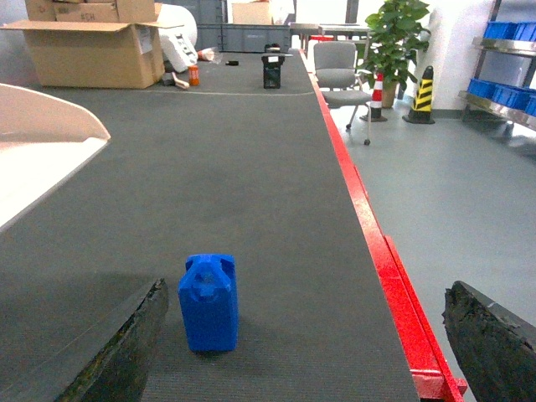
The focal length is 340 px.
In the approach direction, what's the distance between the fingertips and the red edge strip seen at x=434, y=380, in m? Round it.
0.11m
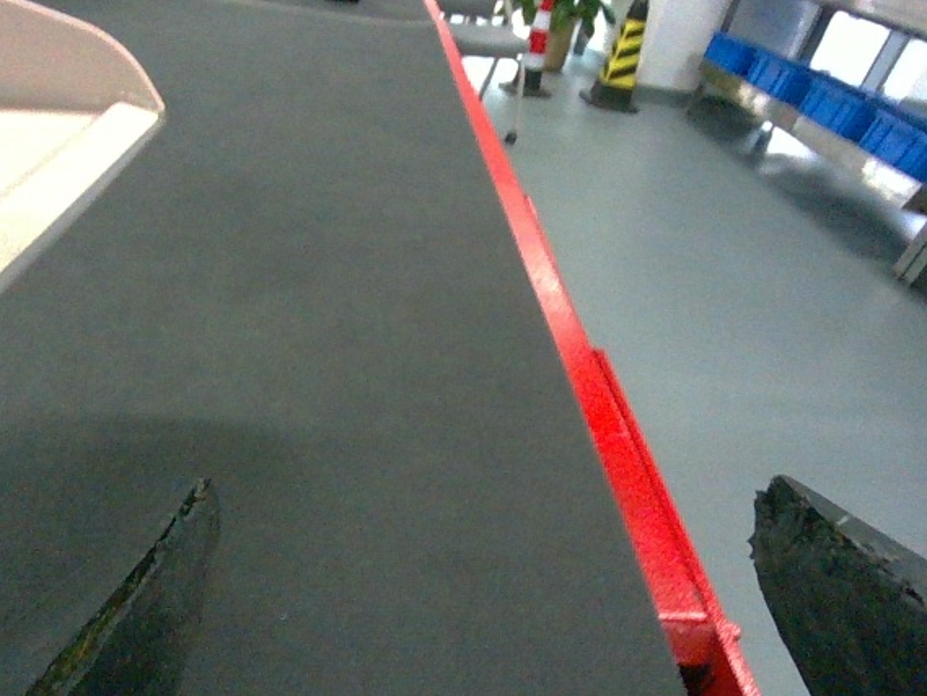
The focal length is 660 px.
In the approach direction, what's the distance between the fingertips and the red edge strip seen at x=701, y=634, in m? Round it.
0.14m
